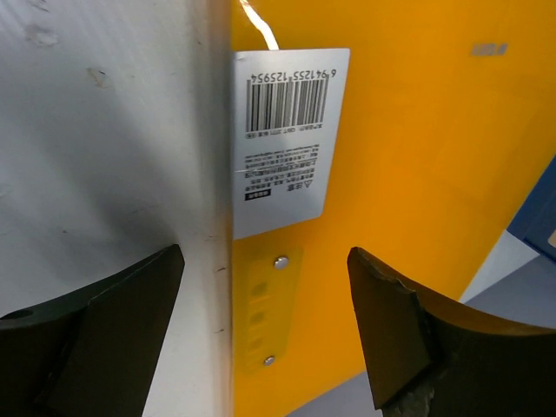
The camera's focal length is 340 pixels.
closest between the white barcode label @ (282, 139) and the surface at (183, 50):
surface at (183, 50)
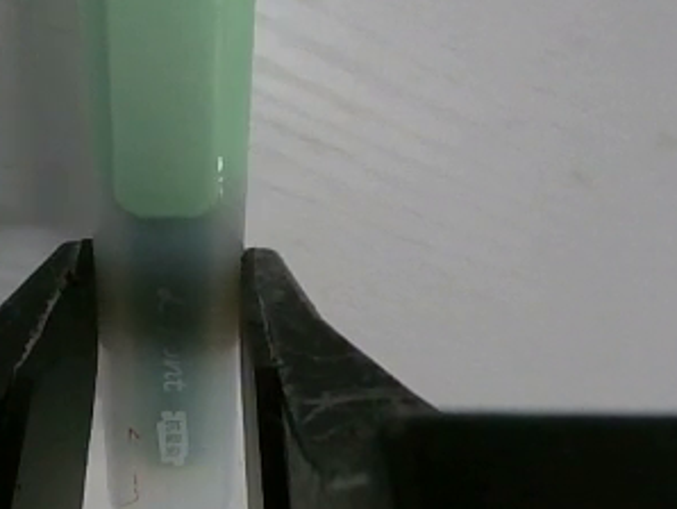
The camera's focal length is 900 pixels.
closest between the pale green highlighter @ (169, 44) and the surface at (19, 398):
surface at (19, 398)
